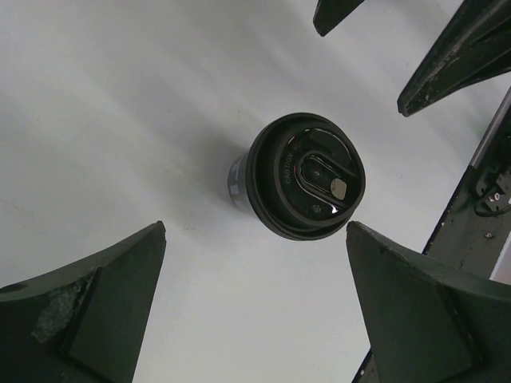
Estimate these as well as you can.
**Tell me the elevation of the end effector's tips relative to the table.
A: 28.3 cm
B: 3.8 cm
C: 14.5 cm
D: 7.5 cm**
C

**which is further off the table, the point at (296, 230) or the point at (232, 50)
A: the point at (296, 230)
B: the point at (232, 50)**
A

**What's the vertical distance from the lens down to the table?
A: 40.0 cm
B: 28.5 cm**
B

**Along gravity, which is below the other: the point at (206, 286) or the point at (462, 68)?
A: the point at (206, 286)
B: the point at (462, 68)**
A

